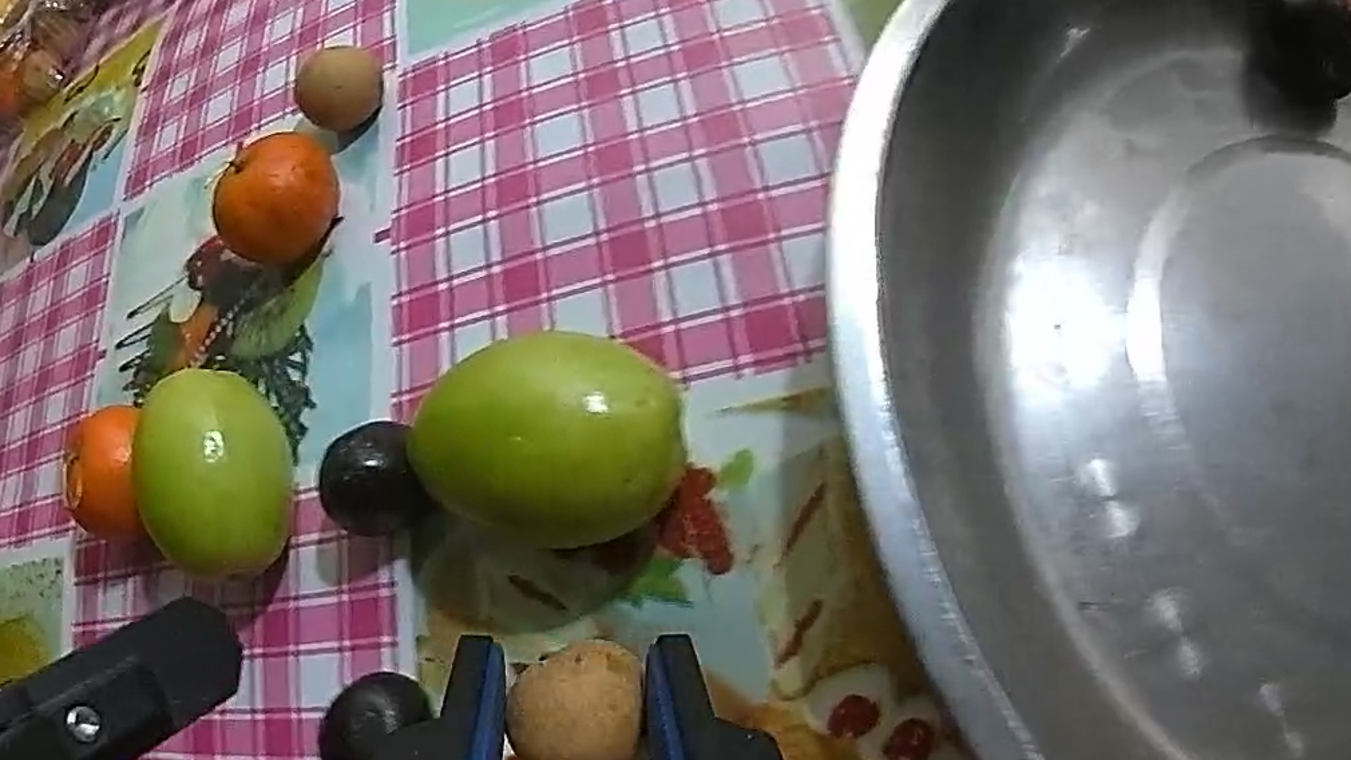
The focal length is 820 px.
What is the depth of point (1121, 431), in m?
0.13
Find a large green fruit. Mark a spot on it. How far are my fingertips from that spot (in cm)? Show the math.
Where the fingertips would meet: pixel (572, 677), depth ≈ 12.9 cm
Large green fruit: pixel (550, 439), depth ≈ 13.4 cm
Ahead = object depth - fingertip depth = 13.4 - 12.9 = 0.5 cm
Right of the fingertips ≈ -0.4 cm
Down from the fingertips ≈ -3.8 cm
Distance = √(ahead² + right² + down²) = √(0.5² + (-0.4)² + (-3.8)²) = 3.9 cm
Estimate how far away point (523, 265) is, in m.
0.19
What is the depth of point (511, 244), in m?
0.19
